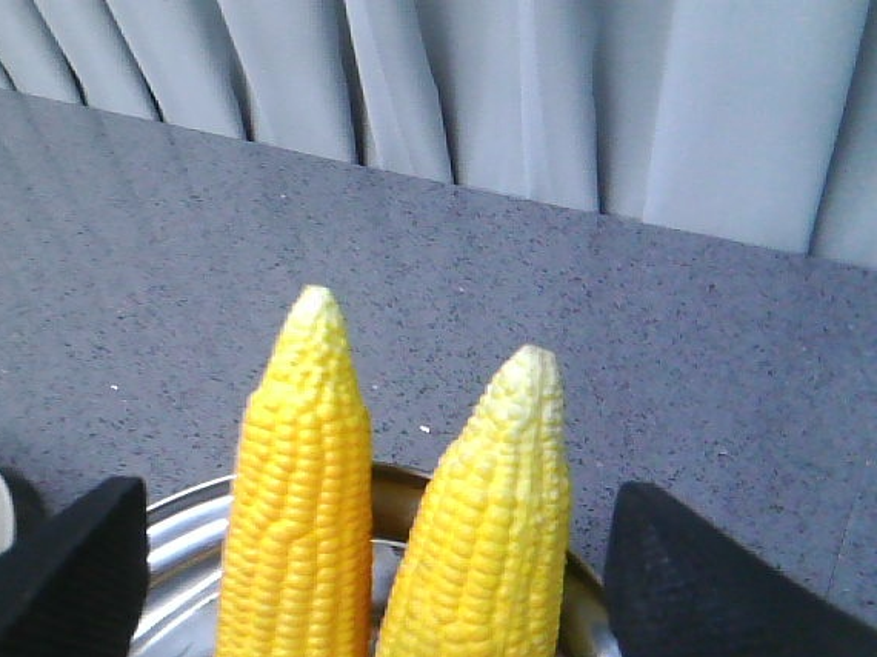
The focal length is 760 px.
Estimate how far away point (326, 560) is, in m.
0.221
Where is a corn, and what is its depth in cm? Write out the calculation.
Pixel: (471, 616)
Edge pixels: (411, 534), (562, 570)
Apparent size = √((562 − 411)² + (570 − 534)²) = 155 px
Physical size ≈ 4.0 cm
Depth = focal length × physical size ÷ apparent size = 760 × 4.0 ÷ 155 = 19.6 cm
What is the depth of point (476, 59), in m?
0.521
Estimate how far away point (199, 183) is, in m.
0.669
